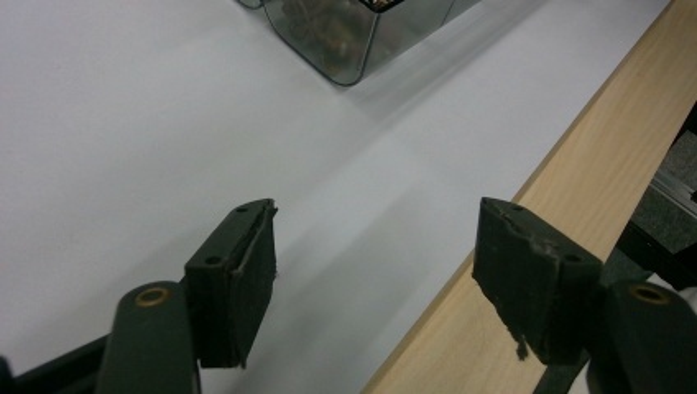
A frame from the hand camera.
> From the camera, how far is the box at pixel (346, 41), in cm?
around 13.6 cm
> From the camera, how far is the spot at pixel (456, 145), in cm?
around 15.7 cm
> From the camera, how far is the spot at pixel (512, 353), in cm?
around 13.6 cm
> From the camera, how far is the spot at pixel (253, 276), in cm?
around 7.7 cm
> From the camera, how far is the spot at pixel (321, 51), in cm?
around 15.1 cm
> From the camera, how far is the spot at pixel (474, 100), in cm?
around 17.2 cm
